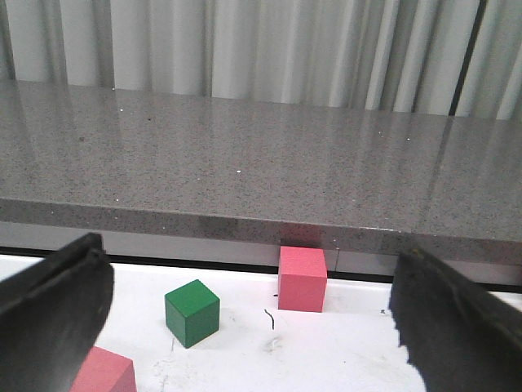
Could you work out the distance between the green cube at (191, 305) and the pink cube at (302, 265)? Around 15.2 centimeters.
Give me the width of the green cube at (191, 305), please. Around 7.1 centimeters.
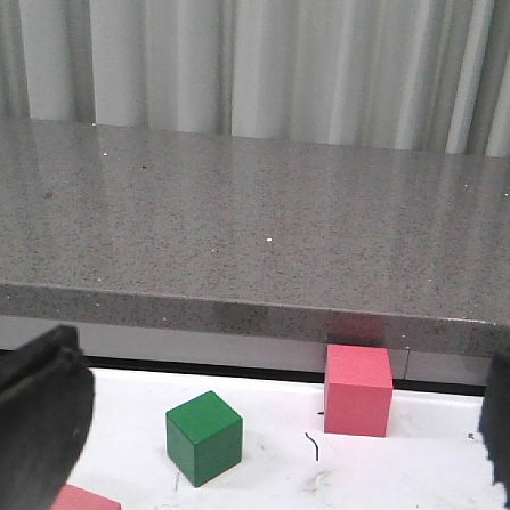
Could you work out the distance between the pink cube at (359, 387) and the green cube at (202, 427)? Around 14.3 centimeters.
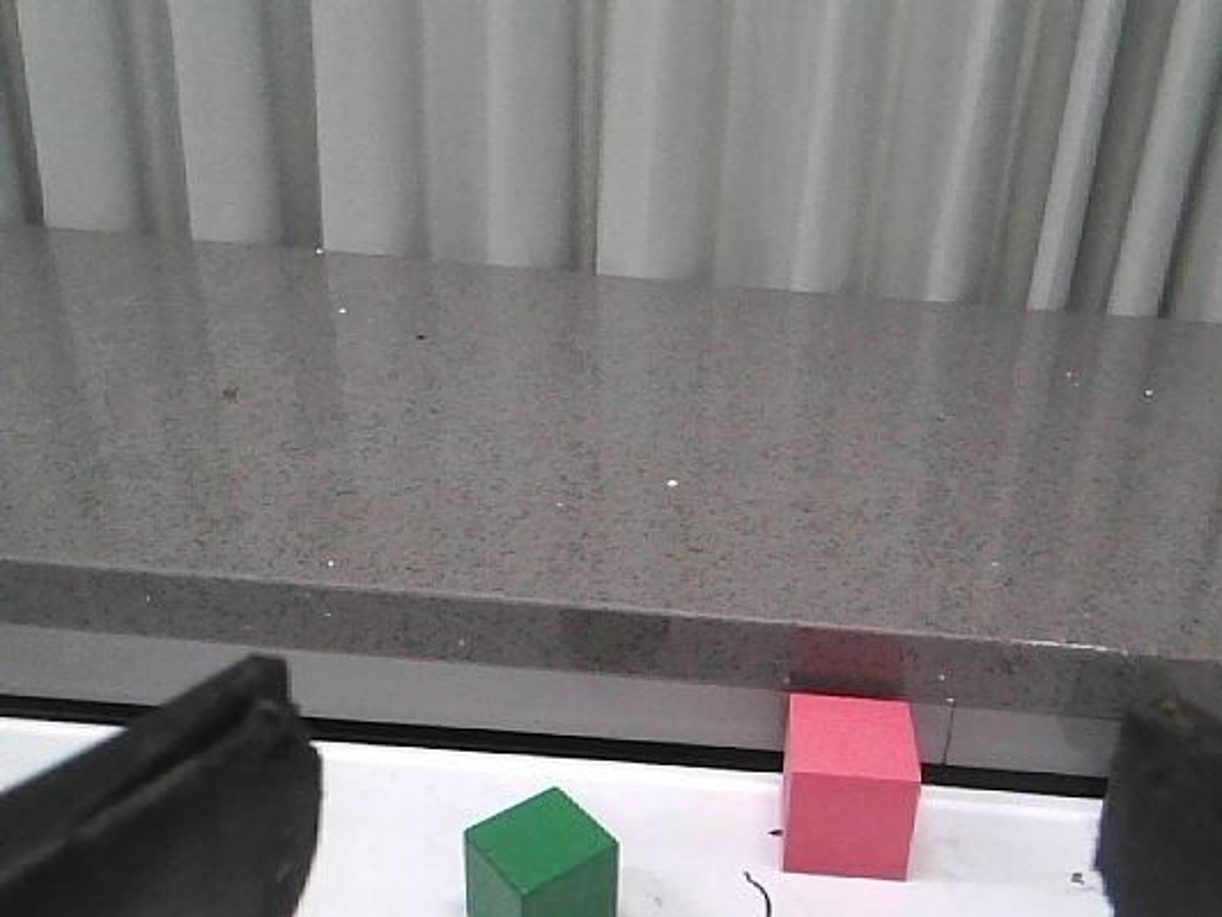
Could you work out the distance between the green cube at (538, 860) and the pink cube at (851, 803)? Around 14.2 centimeters.
